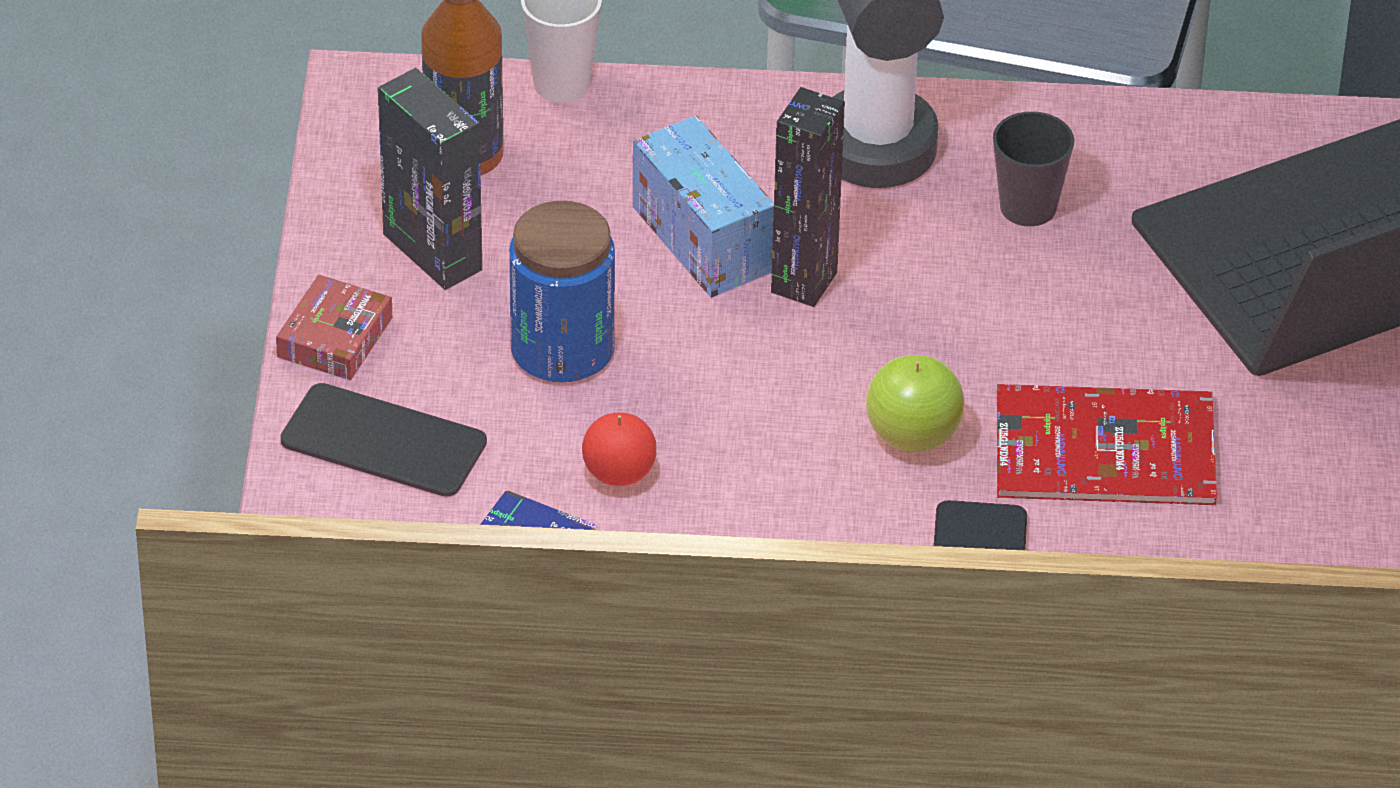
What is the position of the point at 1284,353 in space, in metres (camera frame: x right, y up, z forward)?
(0.492, 0.034, 4.586)

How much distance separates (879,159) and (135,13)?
174.8 centimetres

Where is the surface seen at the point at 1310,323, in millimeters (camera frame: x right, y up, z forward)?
(511, 59, 4552)

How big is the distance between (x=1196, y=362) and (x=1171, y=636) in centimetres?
72.2

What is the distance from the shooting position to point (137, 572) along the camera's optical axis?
565.9 cm

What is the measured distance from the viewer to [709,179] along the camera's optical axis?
183.13 inches

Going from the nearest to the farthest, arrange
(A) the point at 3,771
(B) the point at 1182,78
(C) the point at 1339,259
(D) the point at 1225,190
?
(C) the point at 1339,259, (D) the point at 1225,190, (A) the point at 3,771, (B) the point at 1182,78

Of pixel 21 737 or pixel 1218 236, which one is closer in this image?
pixel 1218 236

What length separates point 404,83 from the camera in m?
4.593

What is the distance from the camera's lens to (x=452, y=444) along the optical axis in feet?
14.851

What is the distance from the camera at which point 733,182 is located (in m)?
4.649

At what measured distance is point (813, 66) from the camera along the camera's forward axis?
6224 mm

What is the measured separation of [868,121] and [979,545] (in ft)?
1.523

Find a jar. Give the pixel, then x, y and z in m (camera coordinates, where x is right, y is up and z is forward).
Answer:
(562, 291), at (-0.114, 0.085, 4.506)

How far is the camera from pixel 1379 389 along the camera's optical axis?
4598 millimetres

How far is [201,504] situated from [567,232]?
1.303 metres

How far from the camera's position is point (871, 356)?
15.150 ft

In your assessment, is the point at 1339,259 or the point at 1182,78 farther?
the point at 1182,78
